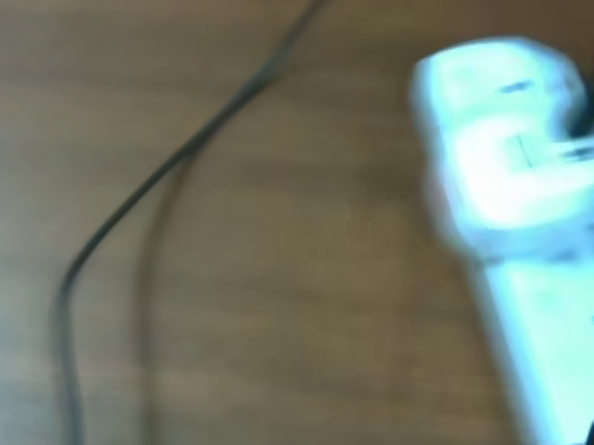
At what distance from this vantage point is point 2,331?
254 mm

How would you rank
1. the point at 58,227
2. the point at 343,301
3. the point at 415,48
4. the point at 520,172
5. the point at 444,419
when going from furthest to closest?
the point at 415,48 > the point at 58,227 > the point at 343,301 > the point at 444,419 > the point at 520,172

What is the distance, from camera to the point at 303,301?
0.26 metres

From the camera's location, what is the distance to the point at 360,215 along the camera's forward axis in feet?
0.90

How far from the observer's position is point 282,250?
267mm

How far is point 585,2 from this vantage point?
33.0cm

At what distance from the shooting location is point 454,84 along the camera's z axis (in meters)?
0.27

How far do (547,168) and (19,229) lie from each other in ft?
0.72

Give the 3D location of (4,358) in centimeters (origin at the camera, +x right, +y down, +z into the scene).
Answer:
(-11.9, 5.5, 24.8)

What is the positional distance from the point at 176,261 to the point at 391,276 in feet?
0.30

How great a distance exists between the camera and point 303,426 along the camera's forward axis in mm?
233

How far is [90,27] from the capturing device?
1.087ft

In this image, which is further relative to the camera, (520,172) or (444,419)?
(444,419)

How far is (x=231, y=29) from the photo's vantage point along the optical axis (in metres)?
0.33

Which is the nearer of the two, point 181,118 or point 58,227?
point 58,227

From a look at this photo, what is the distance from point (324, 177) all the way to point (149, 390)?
0.392 feet

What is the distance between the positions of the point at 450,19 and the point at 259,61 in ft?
0.34

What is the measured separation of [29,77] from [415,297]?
0.736 feet

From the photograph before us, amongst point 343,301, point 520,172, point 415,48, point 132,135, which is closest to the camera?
point 520,172

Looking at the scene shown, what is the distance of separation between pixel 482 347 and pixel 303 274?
0.08 meters

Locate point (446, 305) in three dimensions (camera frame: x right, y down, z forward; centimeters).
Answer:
(6.1, 3.4, 25.4)

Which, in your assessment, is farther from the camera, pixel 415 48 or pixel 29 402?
pixel 415 48

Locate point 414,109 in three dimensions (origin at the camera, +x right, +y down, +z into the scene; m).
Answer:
(0.057, -0.055, 0.300)
